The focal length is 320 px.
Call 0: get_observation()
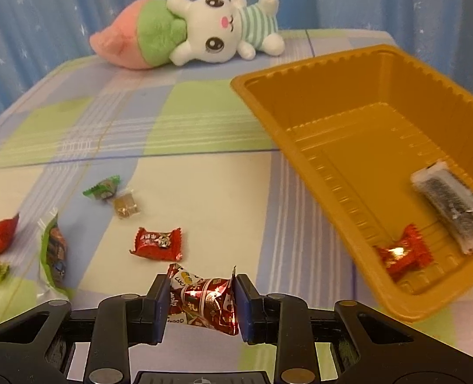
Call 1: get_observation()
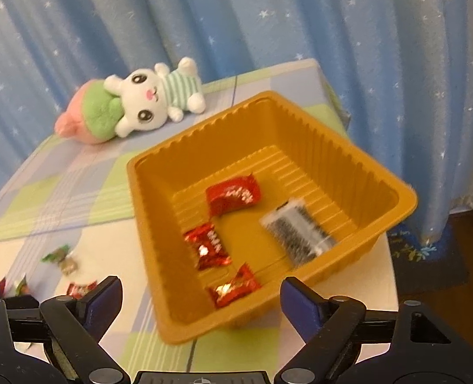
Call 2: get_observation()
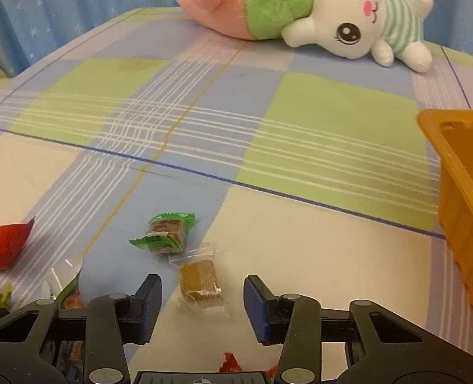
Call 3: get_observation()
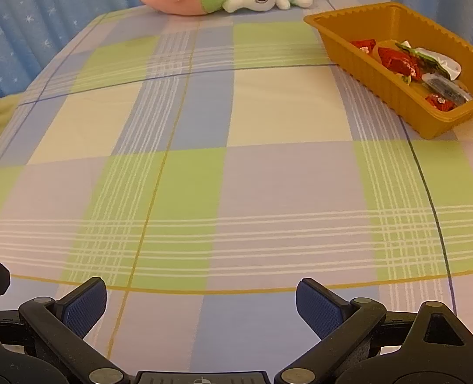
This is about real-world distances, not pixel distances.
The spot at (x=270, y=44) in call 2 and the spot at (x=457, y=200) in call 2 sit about 327 millimeters from each other.
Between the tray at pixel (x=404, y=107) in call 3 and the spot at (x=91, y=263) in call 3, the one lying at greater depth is the tray at pixel (x=404, y=107) in call 3.
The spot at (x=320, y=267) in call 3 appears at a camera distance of 269 millimeters.
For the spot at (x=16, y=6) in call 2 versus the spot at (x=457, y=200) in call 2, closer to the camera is the spot at (x=457, y=200) in call 2.
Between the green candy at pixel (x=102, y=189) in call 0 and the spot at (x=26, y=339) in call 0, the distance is 257 millimeters.
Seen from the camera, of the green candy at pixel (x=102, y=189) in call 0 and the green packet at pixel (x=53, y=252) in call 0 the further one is the green candy.
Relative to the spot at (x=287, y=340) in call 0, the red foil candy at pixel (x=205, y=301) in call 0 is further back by 55 millimeters.
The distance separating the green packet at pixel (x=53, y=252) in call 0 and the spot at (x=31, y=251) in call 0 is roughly 61 millimeters.
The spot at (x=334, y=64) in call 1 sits 768 millimeters from the camera.
